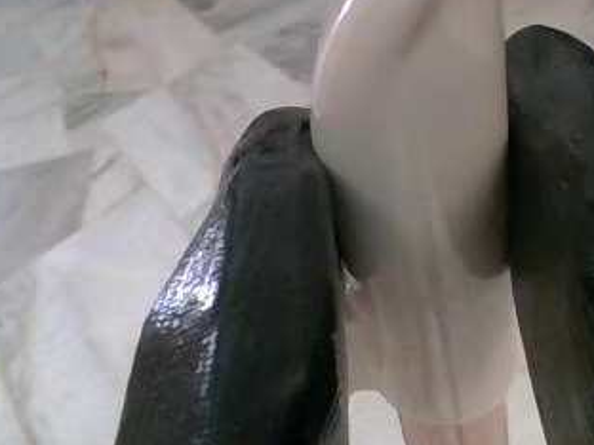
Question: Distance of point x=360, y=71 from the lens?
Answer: 70 millimeters

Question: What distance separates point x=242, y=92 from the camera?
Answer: 1279 millimeters

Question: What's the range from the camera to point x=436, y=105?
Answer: 71 millimeters

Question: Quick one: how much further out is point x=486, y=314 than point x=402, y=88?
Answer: 24 millimeters

